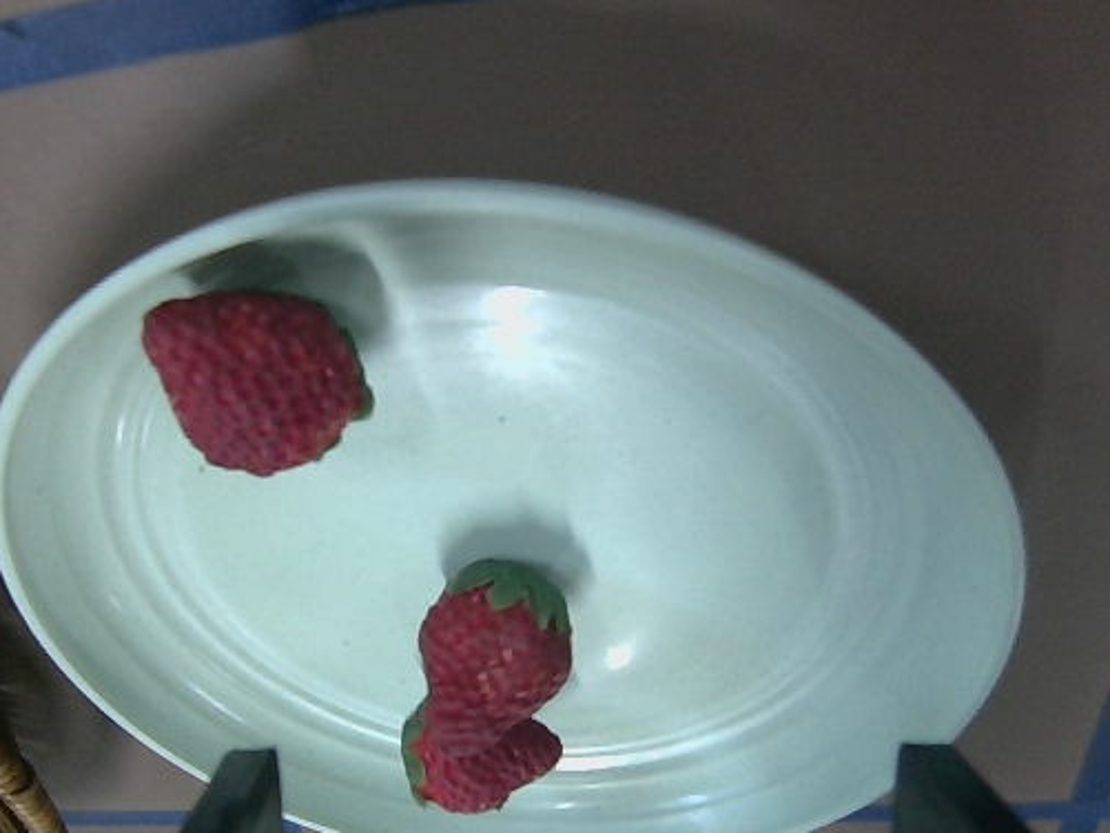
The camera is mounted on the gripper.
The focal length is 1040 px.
What gripper opening do I need for the strawberry at (x=260, y=371)?

roughly 0.03 m

Report the depth value at the strawberry at (x=260, y=371).

roughly 0.16 m

How far is the plate at (x=630, y=404) from me, looking through this camera?

roughly 0.18 m

